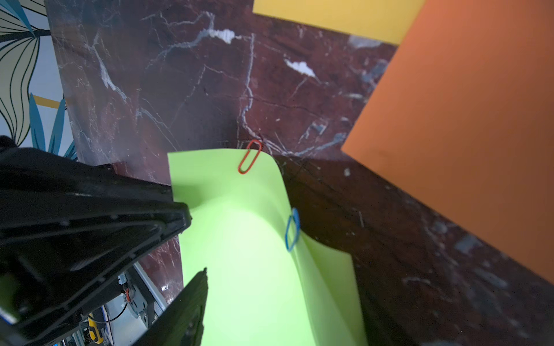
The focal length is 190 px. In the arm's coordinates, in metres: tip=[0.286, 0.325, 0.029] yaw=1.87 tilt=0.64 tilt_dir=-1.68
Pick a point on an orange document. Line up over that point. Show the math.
Orange document: at (453, 132)
Going straight down, the gripper lands at: (289, 263)
Error right in the image ≈ 0.058 m
Error up in the image ≈ 0.068 m
Image right, in the arm's axes = (cos(yaw), sin(yaw)) = (cos(1.87), sin(1.87)) = (-0.295, 0.956)
Image up, in the arm's axes = (-sin(yaw), cos(yaw)) = (-0.956, -0.295)
Move = error right * image right + error up * image up = 0.058 * (-0.295, 0.956) + 0.068 * (-0.956, -0.295) = (-0.082, 0.035) m
New position = tip + move = (0.286, 0.325) + (-0.082, 0.035) = (0.204, 0.360) m
Length of the move = sqrt((-0.082)^2 + 0.035^2) = 0.089 m
Lined up already (within 0.02 m)? 0.089 >= 0.02, so no
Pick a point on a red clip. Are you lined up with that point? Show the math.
Red clip: at (243, 172)
Going straight down, the gripper lands at: (289, 263)
Error right in the image ≈ -0.031 m
Error up in the image ≈ 0.044 m
Image right, in the arm's axes = (cos(yaw), sin(yaw)) = (cos(1.87), sin(1.87)) = (-0.295, 0.956)
Image up, in the arm's axes = (-sin(yaw), cos(yaw)) = (-0.956, -0.295)
Move = error right * image right + error up * image up = -0.031 * (-0.295, 0.956) + 0.044 * (-0.956, -0.295) = (-0.033, -0.043) m
New position = tip + move = (0.286, 0.325) + (-0.033, -0.043) = (0.253, 0.282) m
Length of the move = sqrt((-0.033)^2 + (-0.043)^2) = 0.054 m
Lined up (within 0.02 m)? 0.054 >= 0.02, so no
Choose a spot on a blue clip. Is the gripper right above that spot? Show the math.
Blue clip: at (295, 215)
Going straight down, the gripper lands at: (289, 263)
Error right in the image ≈ 0.002 m
Error up in the image ≈ 0.027 m
Image right, in the arm's axes = (cos(yaw), sin(yaw)) = (cos(1.87), sin(1.87)) = (-0.295, 0.956)
Image up, in the arm's axes = (-sin(yaw), cos(yaw)) = (-0.956, -0.295)
Move = error right * image right + error up * image up = 0.002 * (-0.295, 0.956) + 0.027 * (-0.956, -0.295) = (-0.026, -0.006) m
New position = tip + move = (0.286, 0.325) + (-0.026, -0.006) = (0.260, 0.319) m
Length of the move = sqrt((-0.026)^2 + (-0.006)^2) = 0.027 m
Lined up (within 0.02 m)? 0.027 >= 0.02, so no
